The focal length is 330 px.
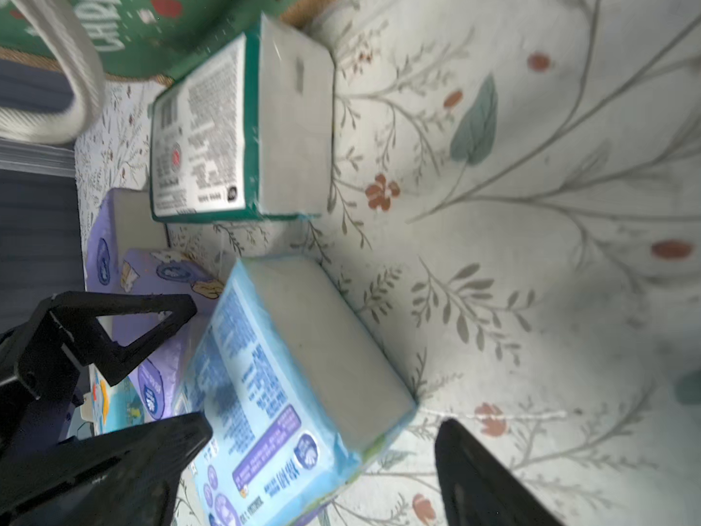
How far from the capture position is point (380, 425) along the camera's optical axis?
13.3 cm

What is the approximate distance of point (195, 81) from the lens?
0.564ft

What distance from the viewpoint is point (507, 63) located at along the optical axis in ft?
0.429

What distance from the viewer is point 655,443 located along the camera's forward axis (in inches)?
4.42

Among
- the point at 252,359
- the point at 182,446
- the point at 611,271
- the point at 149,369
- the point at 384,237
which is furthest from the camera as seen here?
the point at 149,369

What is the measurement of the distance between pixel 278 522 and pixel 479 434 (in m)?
0.090

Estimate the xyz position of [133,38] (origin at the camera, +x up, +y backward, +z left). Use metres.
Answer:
(0.137, -0.194, 0.142)

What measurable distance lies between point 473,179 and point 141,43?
0.743 ft

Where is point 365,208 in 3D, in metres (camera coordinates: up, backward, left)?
(0.027, -0.174, -0.007)

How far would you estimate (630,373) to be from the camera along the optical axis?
11.5 cm

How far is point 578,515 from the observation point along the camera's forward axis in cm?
12.5

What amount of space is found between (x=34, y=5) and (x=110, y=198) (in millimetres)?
249

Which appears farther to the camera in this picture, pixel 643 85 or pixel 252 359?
pixel 252 359

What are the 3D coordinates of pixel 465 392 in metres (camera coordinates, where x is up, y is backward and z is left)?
(-0.051, -0.147, -0.048)

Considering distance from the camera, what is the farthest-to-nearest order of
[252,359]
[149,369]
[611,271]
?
1. [149,369]
2. [252,359]
3. [611,271]

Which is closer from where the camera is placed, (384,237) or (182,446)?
(182,446)

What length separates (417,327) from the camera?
159 millimetres

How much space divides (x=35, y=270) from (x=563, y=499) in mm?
913

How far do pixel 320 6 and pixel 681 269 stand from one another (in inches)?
7.74

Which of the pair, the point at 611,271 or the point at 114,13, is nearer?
the point at 611,271

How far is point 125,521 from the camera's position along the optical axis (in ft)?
0.211

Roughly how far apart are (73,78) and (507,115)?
0.171m

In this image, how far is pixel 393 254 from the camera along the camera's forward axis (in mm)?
165
